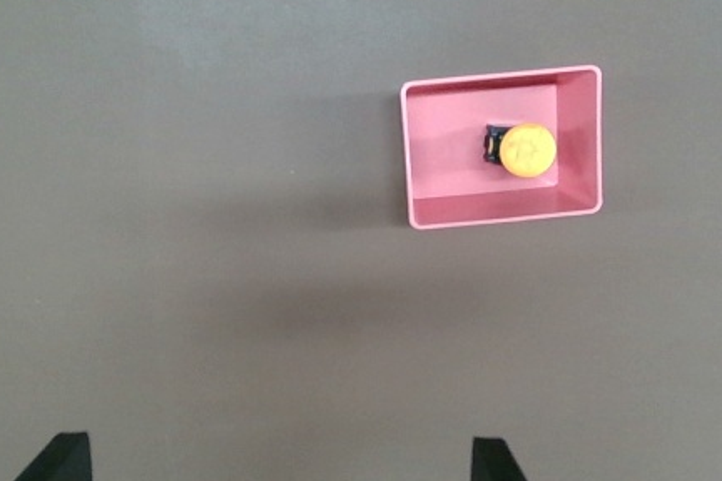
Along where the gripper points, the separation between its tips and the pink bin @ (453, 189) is 39 centimeters.
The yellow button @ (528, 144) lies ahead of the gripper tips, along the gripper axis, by 30 centimeters.
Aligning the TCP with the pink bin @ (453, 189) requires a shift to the right.
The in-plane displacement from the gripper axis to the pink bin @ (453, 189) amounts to 12 centimeters to the right and 4 centimeters up.
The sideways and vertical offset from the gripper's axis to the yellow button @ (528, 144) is 15 centimeters to the right and 8 centimeters up.
